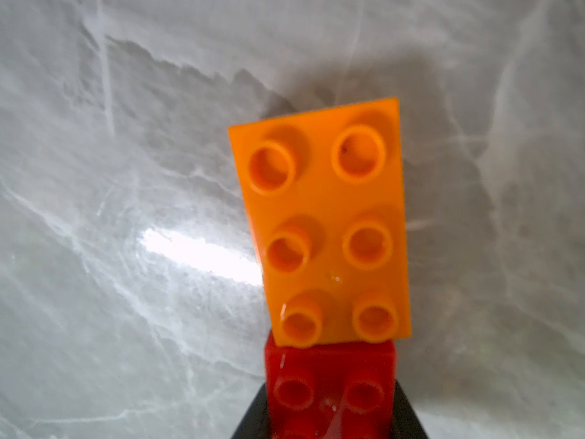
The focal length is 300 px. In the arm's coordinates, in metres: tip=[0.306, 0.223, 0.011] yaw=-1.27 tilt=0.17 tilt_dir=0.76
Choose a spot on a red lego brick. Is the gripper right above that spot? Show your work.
Red lego brick: pixel (330, 407)
Going straight down, the gripper lands at: (322, 399)
Error right in the picture ≈ 0.003 m
Error up in the picture ≈ 0.015 m (measured in the arm's xy plane; from this camera angle, the point appears below the landing spot)
Picture right, in the arm's axes = (cos(yaw), sin(yaw)) = (cos(-1.27), sin(-1.27)) = (0.296, -0.955)
Picture up, in the arm's axes = (-sin(yaw), cos(yaw)) = (0.955, 0.296)
Move = error right × picture right + error up × picture up = 0.003 × (0.296, -0.955) + 0.015 × (0.955, 0.296) = (0.015, 0.002) m
New position = tip + move = (0.306, 0.223) + (0.015, 0.002) = (0.321, 0.225) m
Distance to move = √(0.015² + 0.002²) = 0.015 m
Lined up (within 0.02 m)? 0.015 < 0.02, so yes
